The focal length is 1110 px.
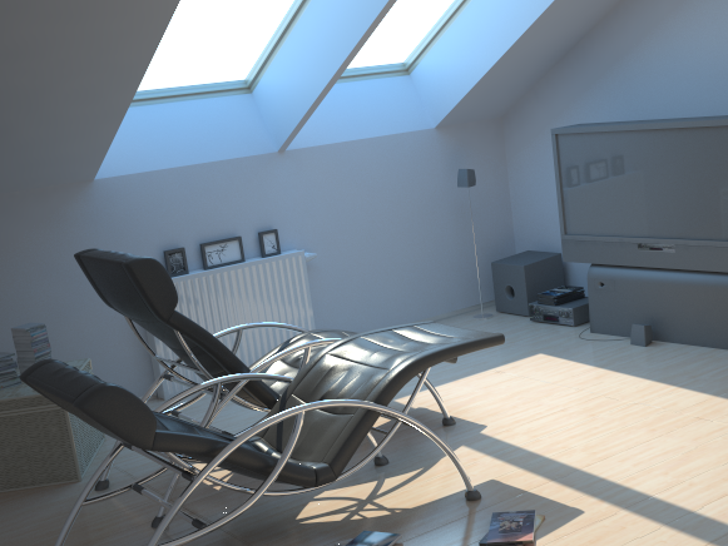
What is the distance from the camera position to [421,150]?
863 cm

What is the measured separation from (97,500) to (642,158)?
4.14 meters

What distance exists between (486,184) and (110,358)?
334 cm

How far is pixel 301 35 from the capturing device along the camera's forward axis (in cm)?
737

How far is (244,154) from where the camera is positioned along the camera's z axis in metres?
7.84

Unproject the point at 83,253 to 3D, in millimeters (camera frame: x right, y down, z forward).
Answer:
(-1395, -94, 5698)

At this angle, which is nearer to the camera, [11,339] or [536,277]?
[11,339]

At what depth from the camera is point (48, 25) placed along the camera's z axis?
5478 mm

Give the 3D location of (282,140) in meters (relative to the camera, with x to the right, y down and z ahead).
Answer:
(-0.56, -0.92, 7.87)

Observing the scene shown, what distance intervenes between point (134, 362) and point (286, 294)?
3.77ft

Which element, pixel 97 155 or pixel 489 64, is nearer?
pixel 97 155

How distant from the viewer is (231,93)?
8.03 meters

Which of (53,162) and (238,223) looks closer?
(53,162)

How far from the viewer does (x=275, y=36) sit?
762 centimetres

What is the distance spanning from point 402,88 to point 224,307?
2.34 meters

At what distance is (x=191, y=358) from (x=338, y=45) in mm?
2540

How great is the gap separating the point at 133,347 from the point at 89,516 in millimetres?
2095

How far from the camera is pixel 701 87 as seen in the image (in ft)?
23.8

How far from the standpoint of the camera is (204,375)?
5.42 metres

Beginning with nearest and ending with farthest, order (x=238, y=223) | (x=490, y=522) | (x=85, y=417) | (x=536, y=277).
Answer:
(x=85, y=417) → (x=490, y=522) → (x=238, y=223) → (x=536, y=277)

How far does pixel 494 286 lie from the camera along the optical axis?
346 inches

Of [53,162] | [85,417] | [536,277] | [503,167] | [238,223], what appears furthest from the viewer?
[503,167]

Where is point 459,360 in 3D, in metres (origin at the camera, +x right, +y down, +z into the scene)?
(0.65, 0.59, 7.52)
